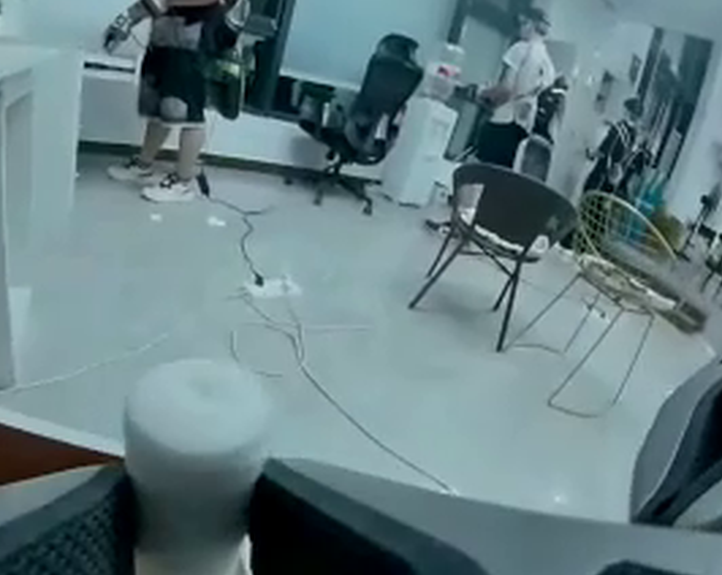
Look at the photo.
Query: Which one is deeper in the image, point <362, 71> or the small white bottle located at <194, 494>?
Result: point <362, 71>
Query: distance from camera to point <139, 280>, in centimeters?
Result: 124.4cm
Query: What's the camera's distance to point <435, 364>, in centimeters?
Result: 155.3cm
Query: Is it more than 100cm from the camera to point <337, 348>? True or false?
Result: true
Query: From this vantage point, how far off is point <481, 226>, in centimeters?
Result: 174.5cm
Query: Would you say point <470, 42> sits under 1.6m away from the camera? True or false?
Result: false
